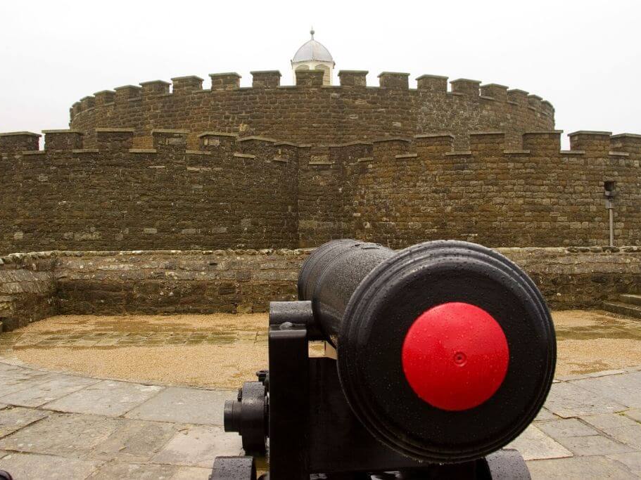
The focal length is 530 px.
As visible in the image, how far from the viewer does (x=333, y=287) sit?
203 cm

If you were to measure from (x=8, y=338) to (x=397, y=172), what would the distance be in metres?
10.1

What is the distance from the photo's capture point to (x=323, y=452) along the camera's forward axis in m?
1.88

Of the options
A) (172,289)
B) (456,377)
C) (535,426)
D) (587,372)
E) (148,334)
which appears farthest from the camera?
(172,289)

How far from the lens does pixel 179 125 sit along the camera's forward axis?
704 inches

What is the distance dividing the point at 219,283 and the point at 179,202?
5.42 m

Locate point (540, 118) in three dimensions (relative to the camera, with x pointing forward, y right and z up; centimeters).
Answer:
(2081, 870, 481)

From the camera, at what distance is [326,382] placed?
6.24 ft

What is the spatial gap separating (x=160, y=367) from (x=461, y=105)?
1605 centimetres

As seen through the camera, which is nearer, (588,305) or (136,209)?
(588,305)

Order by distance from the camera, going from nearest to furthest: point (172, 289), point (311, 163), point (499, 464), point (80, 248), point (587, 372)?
1. point (499, 464)
2. point (587, 372)
3. point (172, 289)
4. point (80, 248)
5. point (311, 163)

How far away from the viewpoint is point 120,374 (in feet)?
15.7

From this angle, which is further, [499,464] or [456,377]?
[499,464]

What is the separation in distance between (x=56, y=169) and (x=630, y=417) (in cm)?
1299

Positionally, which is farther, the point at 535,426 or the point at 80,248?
the point at 80,248

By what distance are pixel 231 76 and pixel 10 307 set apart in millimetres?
12461

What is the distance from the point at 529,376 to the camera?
138 cm

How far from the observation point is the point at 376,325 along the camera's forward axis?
1.38 metres

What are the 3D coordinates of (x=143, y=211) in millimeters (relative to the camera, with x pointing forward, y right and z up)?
(12932, -4351, 691)

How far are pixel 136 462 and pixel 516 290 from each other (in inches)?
88.1

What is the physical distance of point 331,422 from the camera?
74.2 inches

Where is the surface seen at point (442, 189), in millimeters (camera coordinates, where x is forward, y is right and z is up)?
(13521, 3142, 1301)

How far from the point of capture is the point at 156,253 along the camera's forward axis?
855 cm
